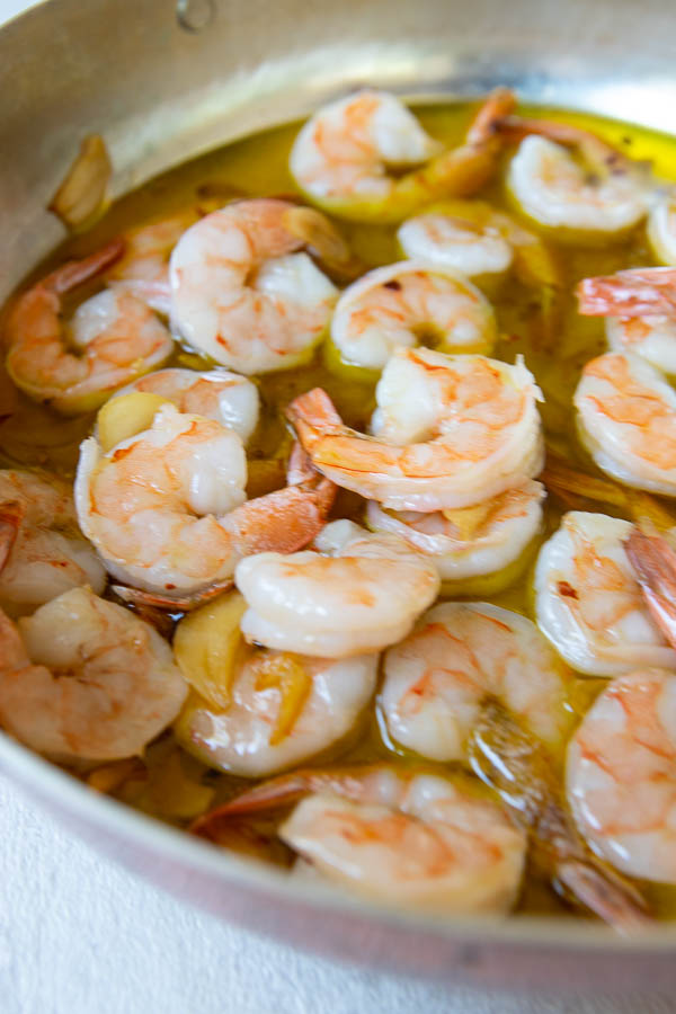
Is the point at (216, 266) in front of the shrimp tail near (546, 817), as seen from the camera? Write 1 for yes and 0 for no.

0

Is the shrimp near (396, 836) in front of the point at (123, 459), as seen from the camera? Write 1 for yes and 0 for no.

1

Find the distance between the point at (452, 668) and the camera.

About 32.3 cm.

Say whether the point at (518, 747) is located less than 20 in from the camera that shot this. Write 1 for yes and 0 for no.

1

